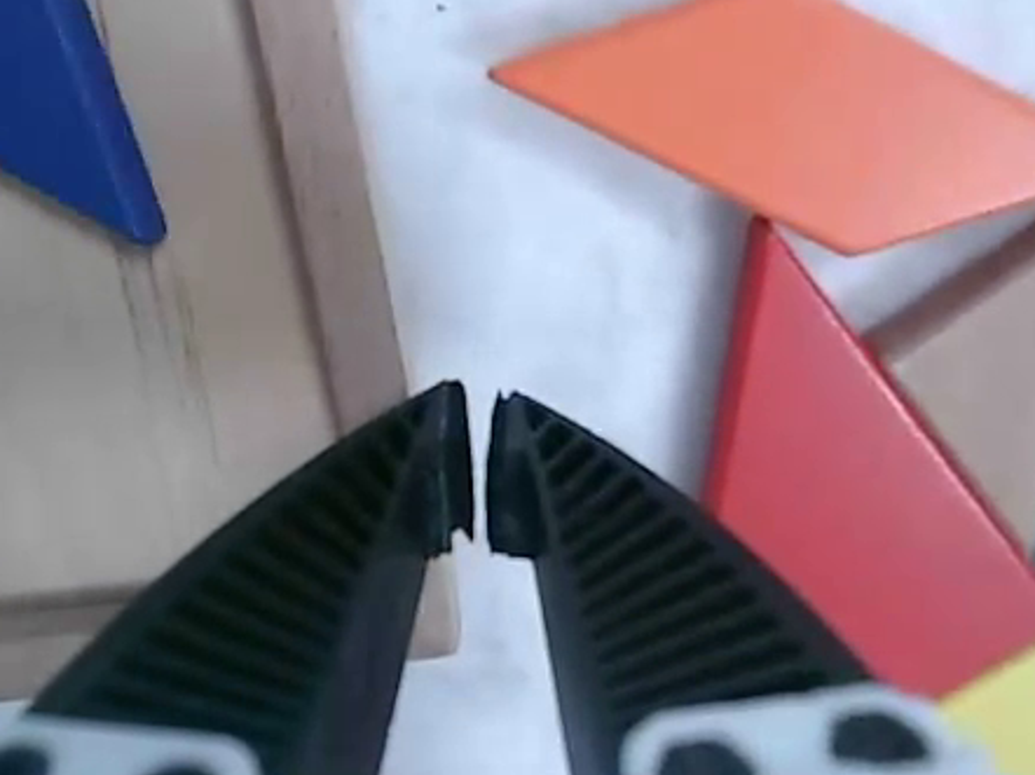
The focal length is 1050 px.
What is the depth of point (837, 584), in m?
0.141
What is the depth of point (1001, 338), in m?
0.130
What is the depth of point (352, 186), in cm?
12.9
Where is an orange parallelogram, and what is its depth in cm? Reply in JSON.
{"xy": [813, 101], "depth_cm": 12.6}
